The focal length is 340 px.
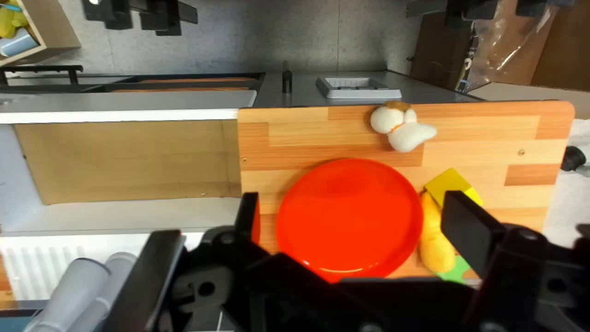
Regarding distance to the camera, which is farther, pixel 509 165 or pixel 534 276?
pixel 509 165

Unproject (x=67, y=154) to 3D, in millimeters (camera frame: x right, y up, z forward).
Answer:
(-336, 19, 499)

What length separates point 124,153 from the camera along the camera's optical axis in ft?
1.63

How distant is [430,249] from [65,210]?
0.53 metres

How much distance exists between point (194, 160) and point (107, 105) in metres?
0.14

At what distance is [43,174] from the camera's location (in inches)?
20.22

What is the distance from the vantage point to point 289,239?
451 millimetres

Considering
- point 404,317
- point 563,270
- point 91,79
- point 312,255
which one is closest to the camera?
point 404,317

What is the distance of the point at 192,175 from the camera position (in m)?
0.52

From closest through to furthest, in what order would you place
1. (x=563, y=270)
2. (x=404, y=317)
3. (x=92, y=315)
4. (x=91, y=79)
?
(x=404, y=317), (x=563, y=270), (x=92, y=315), (x=91, y=79)

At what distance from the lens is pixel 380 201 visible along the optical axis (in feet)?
1.42

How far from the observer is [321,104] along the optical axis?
0.40m

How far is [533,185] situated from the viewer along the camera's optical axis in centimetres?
43.0

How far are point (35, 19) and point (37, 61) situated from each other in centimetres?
14.3

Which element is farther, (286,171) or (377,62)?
(377,62)

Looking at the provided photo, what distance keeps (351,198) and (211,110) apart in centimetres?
20.4

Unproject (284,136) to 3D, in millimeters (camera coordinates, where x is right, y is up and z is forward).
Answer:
(-14, 37, 399)

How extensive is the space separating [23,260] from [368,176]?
19.41 inches

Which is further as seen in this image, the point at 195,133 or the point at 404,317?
the point at 195,133

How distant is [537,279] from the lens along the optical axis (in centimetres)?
8.9

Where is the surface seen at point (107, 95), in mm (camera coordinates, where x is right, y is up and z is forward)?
(-278, 106, 498)

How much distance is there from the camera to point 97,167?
0.51m

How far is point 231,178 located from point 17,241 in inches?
11.99
